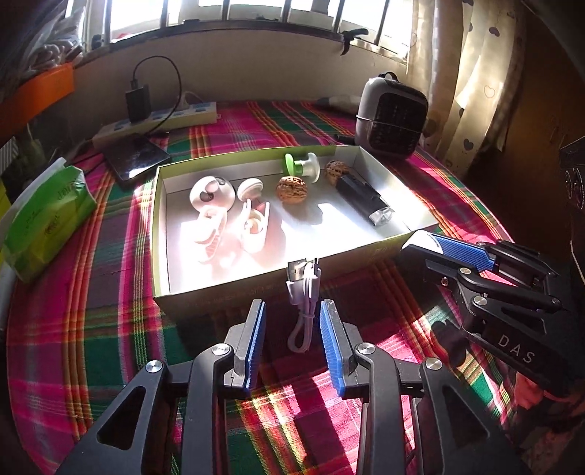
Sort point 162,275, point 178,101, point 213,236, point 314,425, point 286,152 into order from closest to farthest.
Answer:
point 314,425 → point 162,275 → point 213,236 → point 286,152 → point 178,101

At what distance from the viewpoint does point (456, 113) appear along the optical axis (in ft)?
1.795

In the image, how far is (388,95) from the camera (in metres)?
0.247

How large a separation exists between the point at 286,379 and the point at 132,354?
10.6 cm

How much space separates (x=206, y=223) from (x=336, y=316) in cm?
11.7

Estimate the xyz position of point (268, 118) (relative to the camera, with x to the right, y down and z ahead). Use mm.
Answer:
(-47, -249, 381)

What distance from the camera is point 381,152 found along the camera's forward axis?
12.48 inches

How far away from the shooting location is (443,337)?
0.493ft

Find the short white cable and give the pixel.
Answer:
(305,303)

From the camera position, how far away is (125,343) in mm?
115

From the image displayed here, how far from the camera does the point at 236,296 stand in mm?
130

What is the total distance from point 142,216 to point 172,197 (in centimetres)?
3.8

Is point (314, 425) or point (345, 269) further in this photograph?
point (345, 269)

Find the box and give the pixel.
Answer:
[161, 234]

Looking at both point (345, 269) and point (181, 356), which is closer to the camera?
point (181, 356)

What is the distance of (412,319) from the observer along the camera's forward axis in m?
0.159

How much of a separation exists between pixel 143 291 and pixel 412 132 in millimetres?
405

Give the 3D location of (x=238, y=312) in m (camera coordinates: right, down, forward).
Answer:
(-0.037, 0.044, 0.146)

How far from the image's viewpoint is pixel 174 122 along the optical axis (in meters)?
0.312
